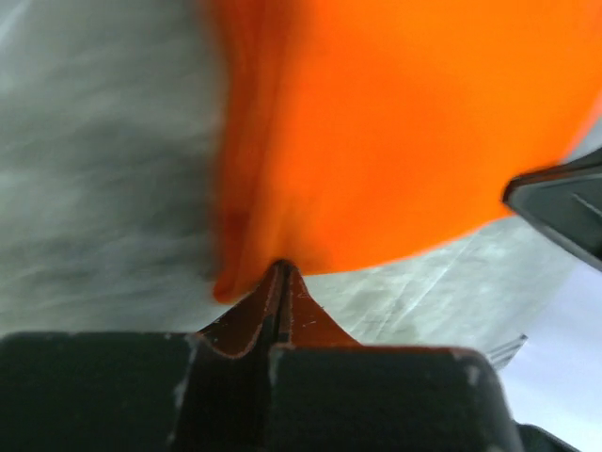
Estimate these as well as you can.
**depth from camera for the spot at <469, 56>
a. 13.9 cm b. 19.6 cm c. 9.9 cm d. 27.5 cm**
a. 13.9 cm

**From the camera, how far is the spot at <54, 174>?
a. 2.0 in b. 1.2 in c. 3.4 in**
c. 3.4 in

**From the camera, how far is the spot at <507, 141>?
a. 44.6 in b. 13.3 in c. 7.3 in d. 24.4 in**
c. 7.3 in

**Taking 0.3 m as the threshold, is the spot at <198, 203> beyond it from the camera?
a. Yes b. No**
b. No

